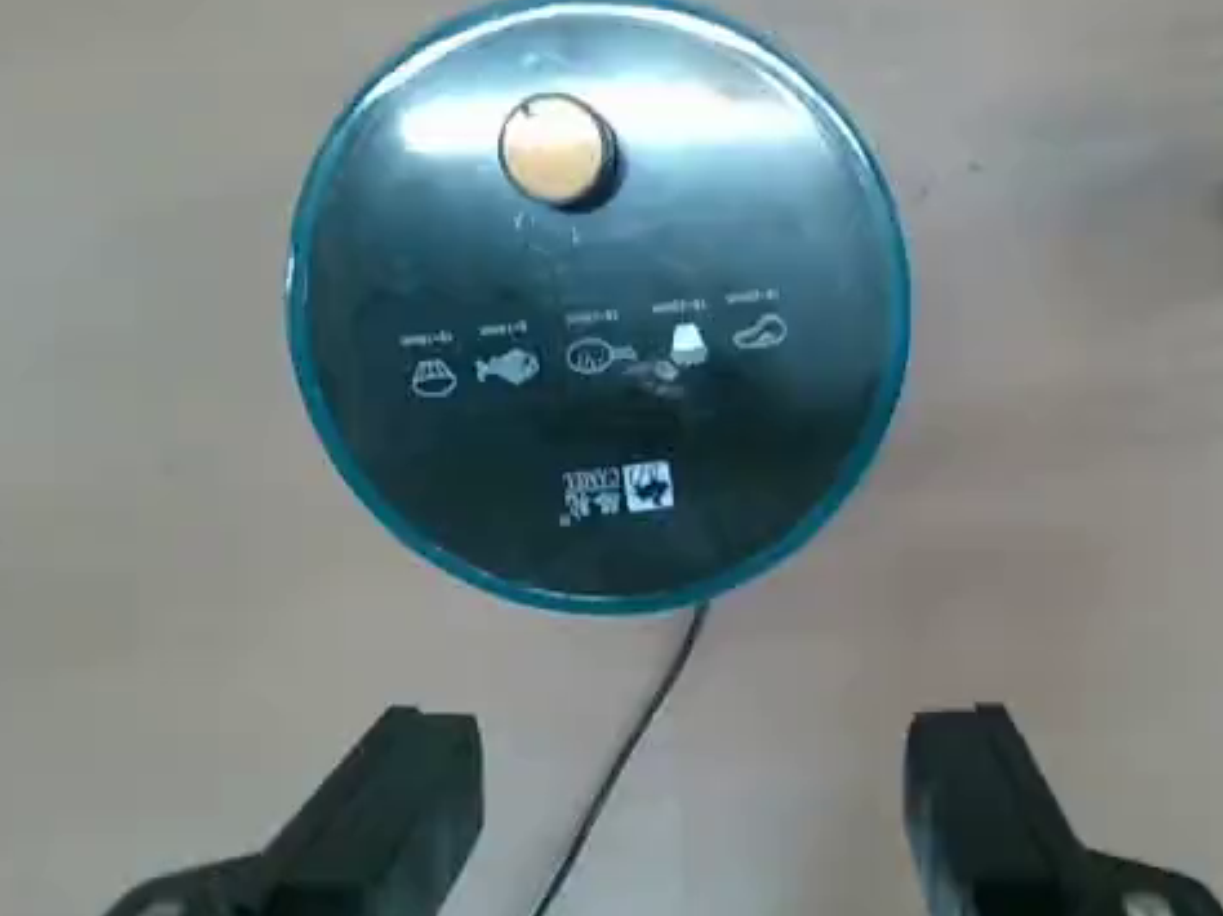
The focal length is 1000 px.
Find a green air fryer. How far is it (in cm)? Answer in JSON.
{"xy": [594, 300], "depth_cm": 33.0}
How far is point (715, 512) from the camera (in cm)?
34.1
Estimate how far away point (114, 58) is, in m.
0.57
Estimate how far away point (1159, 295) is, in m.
0.59
